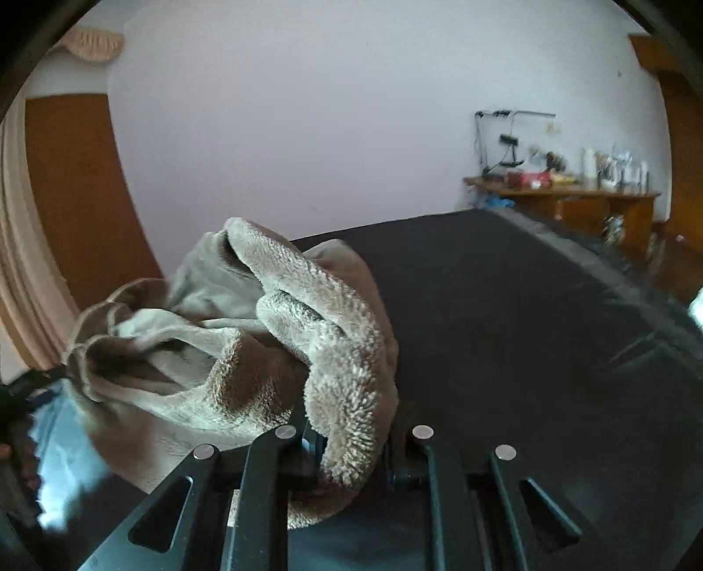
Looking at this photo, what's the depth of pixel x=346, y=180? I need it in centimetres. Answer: Roughly 141.5 centimetres.
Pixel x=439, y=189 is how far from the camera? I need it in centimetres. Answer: That's 147.9 centimetres.
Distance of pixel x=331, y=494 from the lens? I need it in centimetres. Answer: The depth is 7.2 centimetres.
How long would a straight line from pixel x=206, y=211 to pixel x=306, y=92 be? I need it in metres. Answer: Best guess: 0.892 metres.
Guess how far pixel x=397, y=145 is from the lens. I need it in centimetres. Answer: Looks like 134.0 centimetres.
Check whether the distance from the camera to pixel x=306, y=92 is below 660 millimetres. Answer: nope
